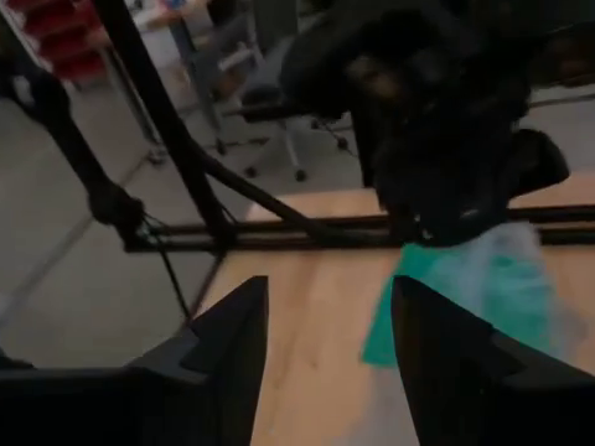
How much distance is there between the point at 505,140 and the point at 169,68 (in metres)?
4.20

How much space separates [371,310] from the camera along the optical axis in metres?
0.64

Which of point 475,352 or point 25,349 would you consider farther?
point 25,349

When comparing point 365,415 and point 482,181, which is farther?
point 365,415

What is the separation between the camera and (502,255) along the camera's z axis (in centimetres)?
18.0

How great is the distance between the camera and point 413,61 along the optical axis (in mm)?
161

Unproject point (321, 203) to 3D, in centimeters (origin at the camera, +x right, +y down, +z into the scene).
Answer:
(5.2, -4.2, 88.7)

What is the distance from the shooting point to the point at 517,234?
0.18m

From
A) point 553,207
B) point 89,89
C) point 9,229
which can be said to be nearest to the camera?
point 553,207

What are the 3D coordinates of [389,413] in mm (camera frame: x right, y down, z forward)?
(116, 239, 505)

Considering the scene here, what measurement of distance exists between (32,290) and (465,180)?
269.3 centimetres

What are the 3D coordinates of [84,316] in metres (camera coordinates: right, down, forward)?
(-1.076, 0.474, 1.986)

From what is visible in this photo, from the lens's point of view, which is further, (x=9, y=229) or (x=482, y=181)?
(x=9, y=229)

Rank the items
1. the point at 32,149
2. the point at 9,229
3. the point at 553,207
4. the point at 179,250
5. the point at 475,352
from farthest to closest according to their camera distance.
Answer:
the point at 32,149 → the point at 9,229 → the point at 179,250 → the point at 553,207 → the point at 475,352

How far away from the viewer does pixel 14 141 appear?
15.322 ft

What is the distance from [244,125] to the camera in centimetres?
313.8

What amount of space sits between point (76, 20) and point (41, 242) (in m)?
3.36

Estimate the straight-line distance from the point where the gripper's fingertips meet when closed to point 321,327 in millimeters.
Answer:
545

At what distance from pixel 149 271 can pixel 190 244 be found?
4.592 feet

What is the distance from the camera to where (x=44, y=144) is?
435.8cm

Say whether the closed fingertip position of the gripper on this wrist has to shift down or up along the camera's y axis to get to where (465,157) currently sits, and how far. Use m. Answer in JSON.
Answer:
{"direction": "up", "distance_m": 0.048}

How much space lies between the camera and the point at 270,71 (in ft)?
3.98

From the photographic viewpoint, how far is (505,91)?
174 millimetres

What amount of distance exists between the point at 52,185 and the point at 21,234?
71.4cm

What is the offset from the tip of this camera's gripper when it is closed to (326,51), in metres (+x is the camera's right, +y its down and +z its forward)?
(0.004, -0.081, 0.037)

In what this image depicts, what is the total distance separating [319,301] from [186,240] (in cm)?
36.7

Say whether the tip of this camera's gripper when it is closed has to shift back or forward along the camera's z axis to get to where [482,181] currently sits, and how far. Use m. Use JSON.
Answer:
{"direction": "forward", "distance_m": 0.068}
